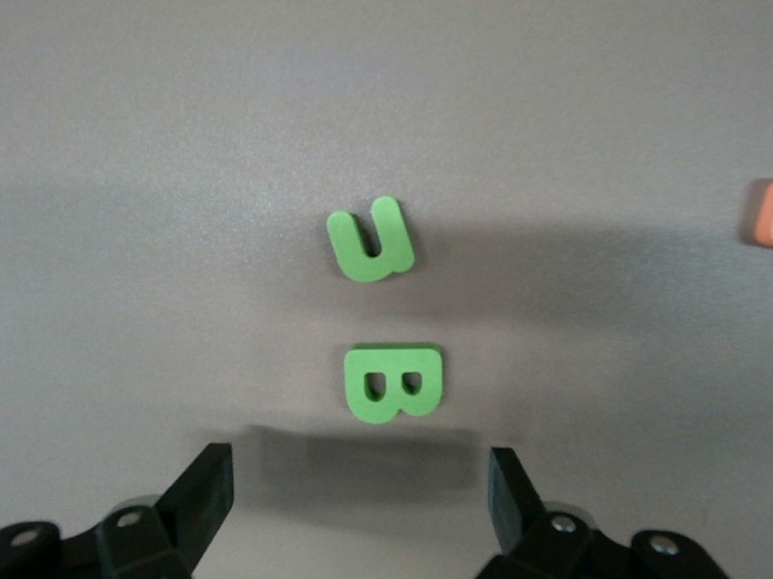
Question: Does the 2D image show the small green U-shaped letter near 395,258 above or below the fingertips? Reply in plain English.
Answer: The small green U-shaped letter near 395,258 appears above the fingertips in the 2D image.

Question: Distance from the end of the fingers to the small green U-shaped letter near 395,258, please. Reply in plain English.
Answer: The small green U-shaped letter near 395,258 is located 0.077 m from the end effector's fingertips.

